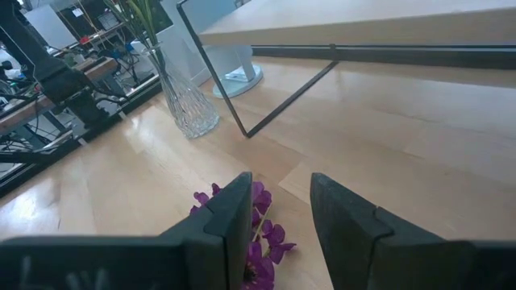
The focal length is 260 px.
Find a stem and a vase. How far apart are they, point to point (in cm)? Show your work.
Stem: pixel (259, 229), depth: about 21.4 cm
Vase: pixel (194, 112), depth: about 41.1 cm
Gap in the image plane: about 15.6 cm
Depth gap = 41.1 - 21.4 = 19.7 cm
Straight-line distance = sqrt(gap in the image plane^2 + depth gap^2) = sqrt(15.6^2 + 19.7^2) = 25.1 cm
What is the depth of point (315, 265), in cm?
19.3
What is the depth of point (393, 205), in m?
0.205
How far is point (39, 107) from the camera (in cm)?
155.5
